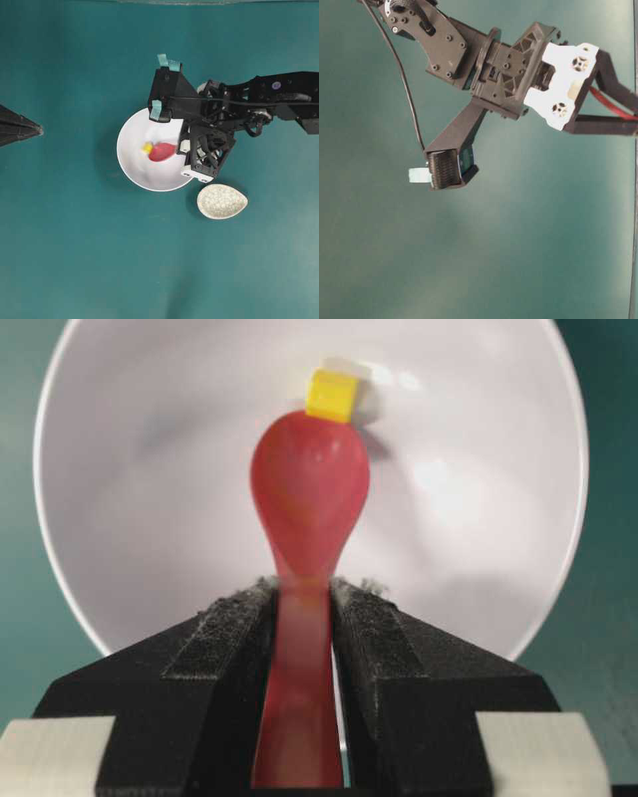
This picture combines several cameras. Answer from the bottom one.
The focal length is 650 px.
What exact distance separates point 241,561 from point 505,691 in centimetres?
16.0

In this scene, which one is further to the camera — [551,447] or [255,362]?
[255,362]

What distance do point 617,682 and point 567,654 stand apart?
20mm

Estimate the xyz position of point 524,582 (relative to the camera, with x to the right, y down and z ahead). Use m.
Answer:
(0.058, 0.004, 0.179)

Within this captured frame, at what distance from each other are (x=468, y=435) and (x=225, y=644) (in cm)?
13.4

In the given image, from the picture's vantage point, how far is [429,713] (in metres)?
0.078

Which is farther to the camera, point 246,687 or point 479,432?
point 479,432

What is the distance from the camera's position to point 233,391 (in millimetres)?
225

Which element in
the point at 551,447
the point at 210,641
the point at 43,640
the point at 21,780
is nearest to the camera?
the point at 21,780

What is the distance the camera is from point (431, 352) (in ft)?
0.663

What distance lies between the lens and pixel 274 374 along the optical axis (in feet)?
0.733

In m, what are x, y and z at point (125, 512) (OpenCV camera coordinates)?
(-0.062, -0.018, 0.213)

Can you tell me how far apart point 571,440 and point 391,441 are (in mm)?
70

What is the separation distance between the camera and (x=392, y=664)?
0.298 feet

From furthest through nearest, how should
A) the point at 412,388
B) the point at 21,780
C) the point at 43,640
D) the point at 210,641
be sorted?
the point at 43,640 → the point at 412,388 → the point at 210,641 → the point at 21,780

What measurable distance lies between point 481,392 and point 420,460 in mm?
33

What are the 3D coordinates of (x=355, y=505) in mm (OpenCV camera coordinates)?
(11, -16, 171)

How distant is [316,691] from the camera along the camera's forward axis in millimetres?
125

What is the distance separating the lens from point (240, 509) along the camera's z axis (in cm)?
23.2

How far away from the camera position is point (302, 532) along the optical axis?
0.529 ft

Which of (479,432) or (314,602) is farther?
(479,432)

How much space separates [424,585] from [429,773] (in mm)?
142

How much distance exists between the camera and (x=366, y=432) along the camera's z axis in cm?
22.5
